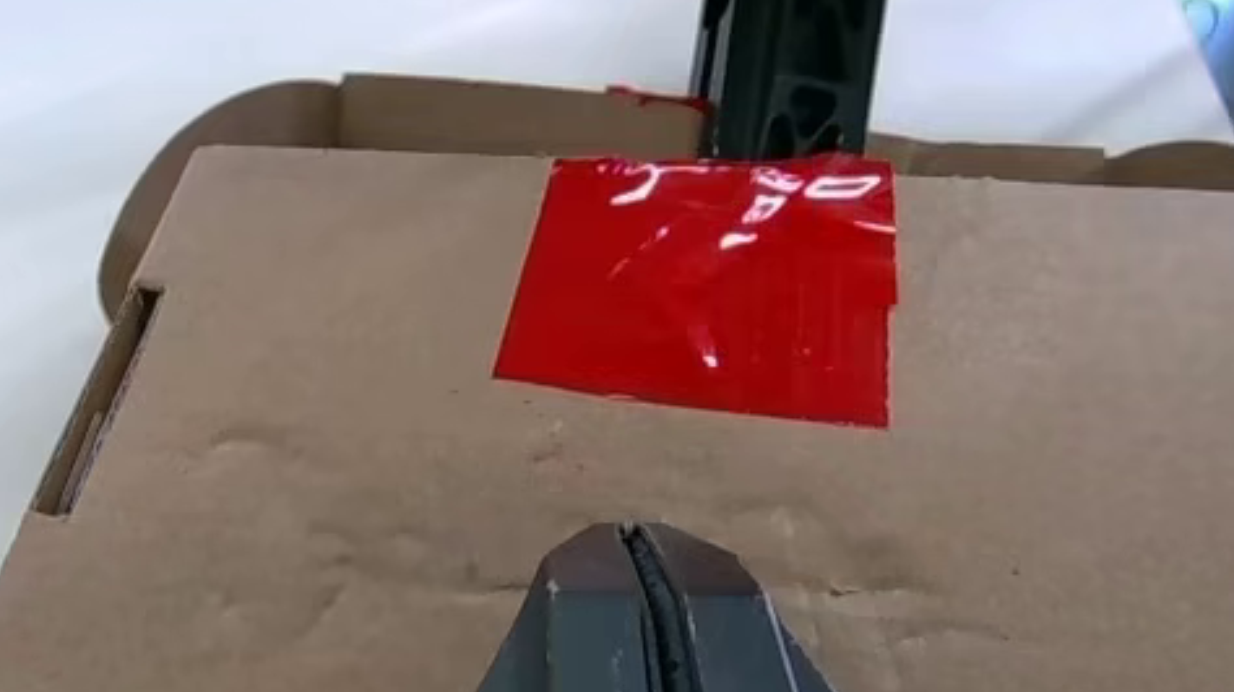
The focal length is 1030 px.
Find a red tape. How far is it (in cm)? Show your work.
Position in the image: (709, 284)
Edge pixels: (528, 254), (893, 295)
Apparent size = √((893 − 528)² + (295 − 254)²) = 367 px
Real size ≈ 4.3 cm
Distance = focal length × real size ÷ apparent size = 1030 × 4.3 ÷ 367 = 12.1 cm
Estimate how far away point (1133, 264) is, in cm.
11.8
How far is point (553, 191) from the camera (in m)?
0.127
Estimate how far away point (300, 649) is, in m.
0.098
